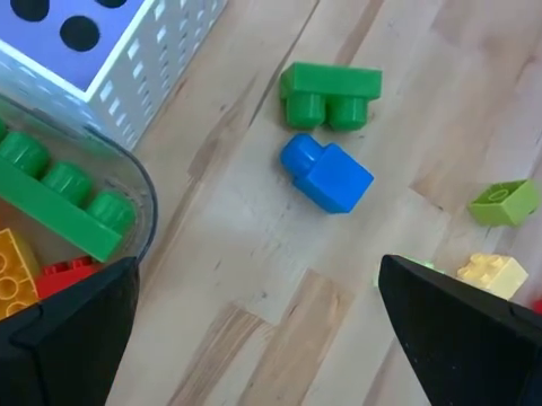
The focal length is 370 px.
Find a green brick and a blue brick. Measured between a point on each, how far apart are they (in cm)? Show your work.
Green brick: pixel (325, 91), depth ≈ 24.2 cm
Blue brick: pixel (333, 179), depth ≈ 24.1 cm
Offset across the image ≈ 5.9 cm
Depth offset = 24.2 - 24.1 = 0.1 cm
Straight-line distance = √(offset across the image² + depth offset²) = √(5.9² + 0.1²) = 5.9 cm
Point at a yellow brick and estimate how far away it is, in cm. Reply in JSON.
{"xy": [494, 272], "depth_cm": 26.1}
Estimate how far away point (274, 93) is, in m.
0.27
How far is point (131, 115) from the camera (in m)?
0.20
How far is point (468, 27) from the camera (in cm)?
29.6
